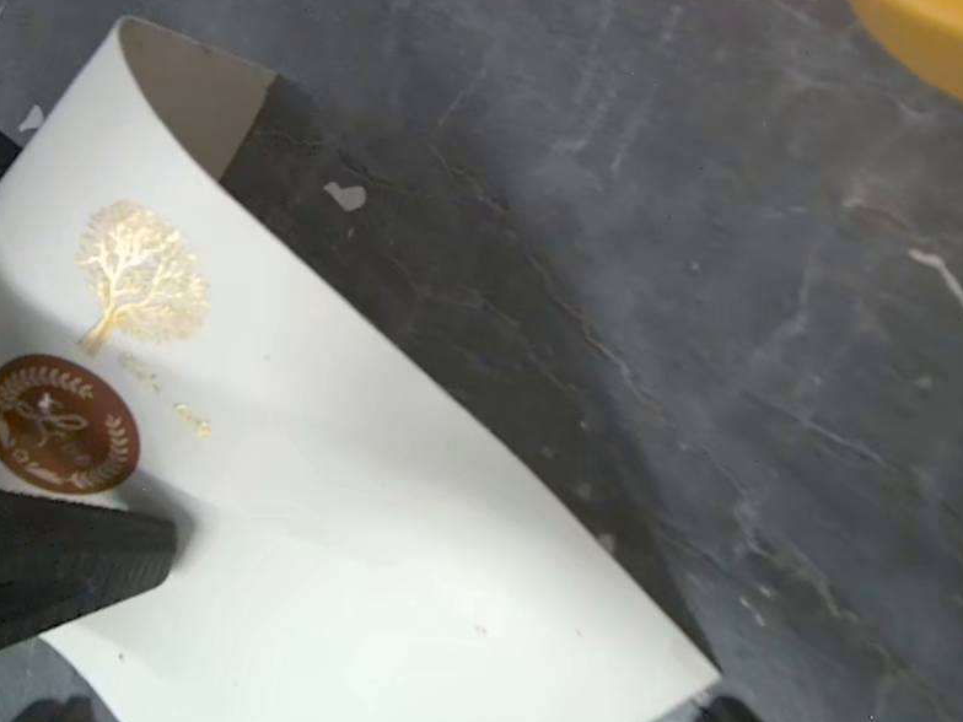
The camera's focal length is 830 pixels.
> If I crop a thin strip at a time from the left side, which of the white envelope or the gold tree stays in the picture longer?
The white envelope.
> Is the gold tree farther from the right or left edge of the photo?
Right.
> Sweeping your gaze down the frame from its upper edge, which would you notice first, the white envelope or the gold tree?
The gold tree.
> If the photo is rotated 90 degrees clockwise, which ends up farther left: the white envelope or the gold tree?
The white envelope.
